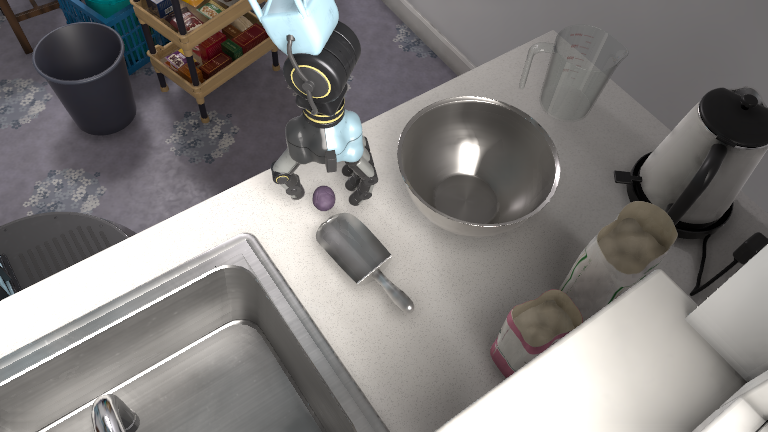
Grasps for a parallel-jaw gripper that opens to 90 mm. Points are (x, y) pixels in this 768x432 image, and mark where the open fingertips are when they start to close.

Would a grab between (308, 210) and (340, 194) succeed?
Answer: Yes

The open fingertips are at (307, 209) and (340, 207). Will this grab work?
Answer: Yes

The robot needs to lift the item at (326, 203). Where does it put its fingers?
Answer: [[307, 202], [341, 201]]

